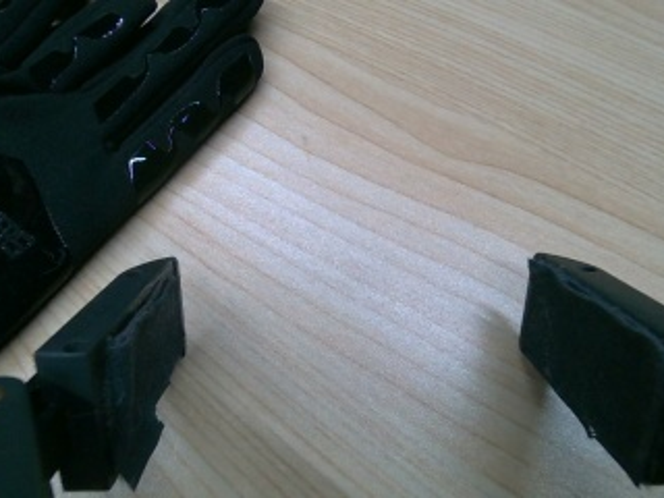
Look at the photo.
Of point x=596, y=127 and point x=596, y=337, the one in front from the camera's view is point x=596, y=337.
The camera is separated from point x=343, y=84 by 14.7 centimetres.
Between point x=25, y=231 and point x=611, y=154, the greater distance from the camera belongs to point x=611, y=154.
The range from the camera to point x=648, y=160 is 13.5 centimetres.
